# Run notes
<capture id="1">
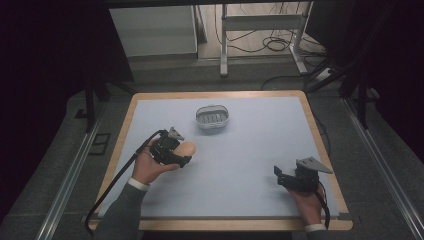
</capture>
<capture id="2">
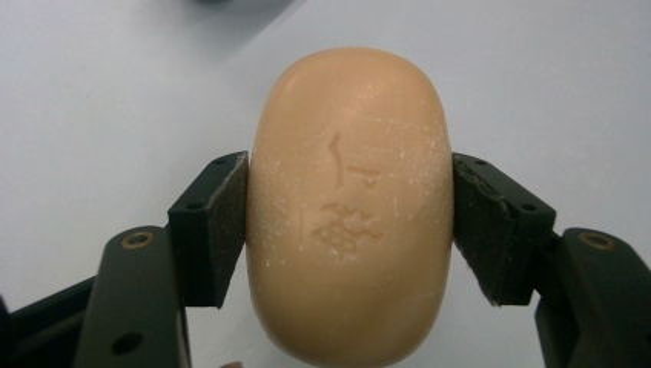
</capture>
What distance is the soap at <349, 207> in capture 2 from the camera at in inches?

3.0 inches

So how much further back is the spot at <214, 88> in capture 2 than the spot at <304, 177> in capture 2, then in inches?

5.0 inches

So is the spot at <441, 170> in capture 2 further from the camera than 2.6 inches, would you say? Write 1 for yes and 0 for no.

1

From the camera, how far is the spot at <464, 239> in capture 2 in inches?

3.5 inches

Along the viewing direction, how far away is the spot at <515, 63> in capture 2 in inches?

7.9 inches

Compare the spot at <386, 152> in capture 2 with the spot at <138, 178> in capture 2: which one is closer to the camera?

the spot at <386, 152> in capture 2

